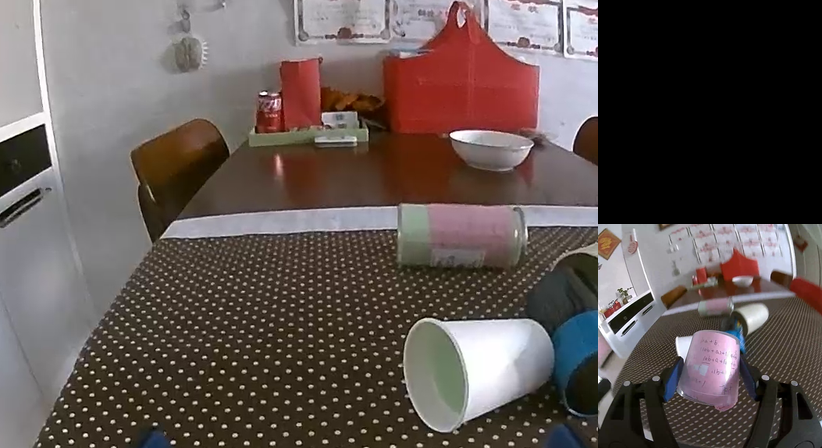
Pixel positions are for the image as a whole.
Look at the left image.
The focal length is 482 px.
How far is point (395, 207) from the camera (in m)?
0.69
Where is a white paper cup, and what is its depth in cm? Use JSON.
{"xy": [473, 371], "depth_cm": 27.5}
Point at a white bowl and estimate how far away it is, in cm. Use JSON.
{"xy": [491, 149], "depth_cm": 85.0}
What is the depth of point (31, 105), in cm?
121.9
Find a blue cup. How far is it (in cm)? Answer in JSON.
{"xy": [594, 363], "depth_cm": 30.7}
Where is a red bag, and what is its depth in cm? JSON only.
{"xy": [462, 80], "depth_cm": 114.4}
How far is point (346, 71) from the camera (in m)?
1.31
